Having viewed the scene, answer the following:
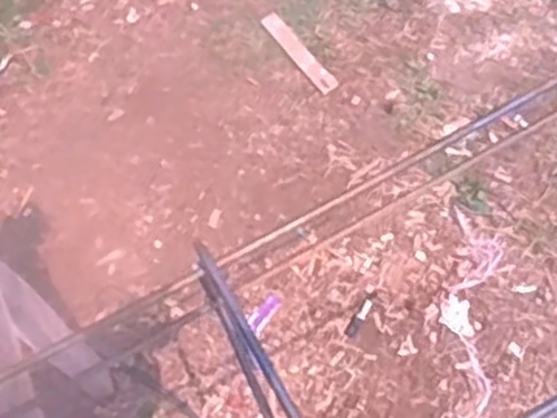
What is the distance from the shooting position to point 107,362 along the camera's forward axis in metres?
1.423

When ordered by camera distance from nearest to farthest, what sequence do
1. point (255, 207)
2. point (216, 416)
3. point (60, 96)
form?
point (216, 416) < point (255, 207) < point (60, 96)

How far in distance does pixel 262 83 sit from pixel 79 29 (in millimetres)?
475

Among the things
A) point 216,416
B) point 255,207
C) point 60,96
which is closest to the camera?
point 216,416

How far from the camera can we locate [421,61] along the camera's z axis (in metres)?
1.726

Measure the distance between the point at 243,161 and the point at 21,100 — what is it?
533 millimetres

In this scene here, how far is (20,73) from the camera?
1.788 m

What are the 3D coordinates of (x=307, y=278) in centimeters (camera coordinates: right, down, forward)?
(5.1, 12.6, 152.1)

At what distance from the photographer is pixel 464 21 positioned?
5.831 feet

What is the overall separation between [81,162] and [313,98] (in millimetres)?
501

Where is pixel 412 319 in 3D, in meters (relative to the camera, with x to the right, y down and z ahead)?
(0.235, 0.194, 1.472)

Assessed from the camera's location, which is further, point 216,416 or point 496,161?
point 496,161

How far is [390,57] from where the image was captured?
1737 millimetres

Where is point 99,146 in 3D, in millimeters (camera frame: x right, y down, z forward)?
(-374, -132, 1672)

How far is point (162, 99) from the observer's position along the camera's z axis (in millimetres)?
1716

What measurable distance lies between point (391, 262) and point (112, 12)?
0.888 m

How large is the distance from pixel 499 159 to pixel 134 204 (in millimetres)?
722

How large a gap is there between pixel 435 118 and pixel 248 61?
419 mm

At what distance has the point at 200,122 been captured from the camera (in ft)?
5.486

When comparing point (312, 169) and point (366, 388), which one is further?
point (312, 169)

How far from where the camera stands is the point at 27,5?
6.242ft

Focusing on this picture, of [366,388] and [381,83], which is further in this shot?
[381,83]

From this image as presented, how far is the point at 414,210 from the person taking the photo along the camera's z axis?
158.4cm
